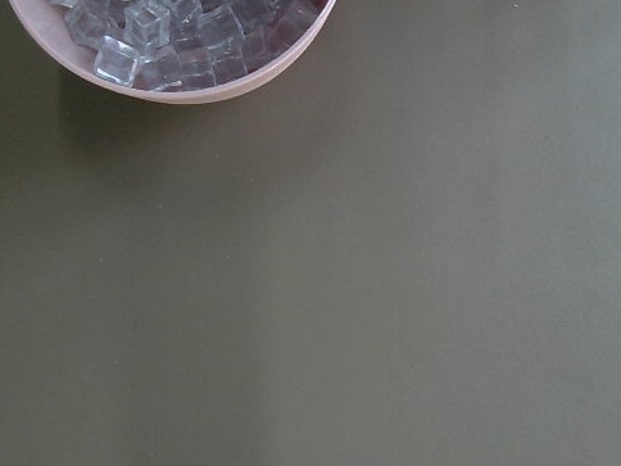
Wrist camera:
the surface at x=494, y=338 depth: 393 mm
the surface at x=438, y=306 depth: 396 mm
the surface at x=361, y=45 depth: 410 mm
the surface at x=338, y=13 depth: 412 mm
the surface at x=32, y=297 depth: 406 mm
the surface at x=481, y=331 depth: 394 mm
